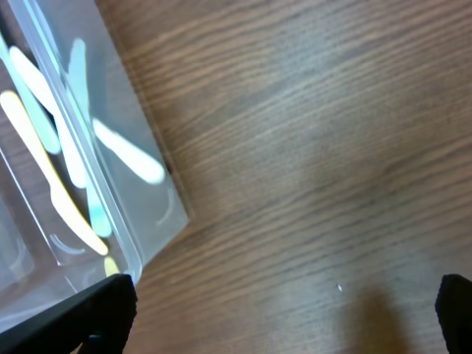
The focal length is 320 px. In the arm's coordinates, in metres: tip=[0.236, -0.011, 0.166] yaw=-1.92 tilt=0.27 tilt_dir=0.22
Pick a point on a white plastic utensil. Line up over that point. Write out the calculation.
White plastic utensil: pixel (66, 209)
Where the gripper would land: (314, 176)
Offset right in the image ≈ -0.234 m
Offset up in the image ≈ -0.041 m
Image right, in the arm's axes = (cos(yaw), sin(yaw)) = (cos(-1.92), sin(-1.92)) = (-0.342, -0.940)
Image up, in the arm's axes = (-sin(yaw), cos(yaw)) = (0.940, -0.342)
Move = offset right × image right + offset up × image up = -0.234 × (-0.342, -0.940) + (-0.041) × (0.940, -0.342) = (0.041, 0.234) m
Target = tip + move = (0.236, -0.011) + (0.041, 0.234) = (0.277, 0.223) m
Length of the move = √(0.041² + 0.234²) = 0.238 m
Lined up before the move (within 0.02 m)? 0.238 ≥ 0.02, so no
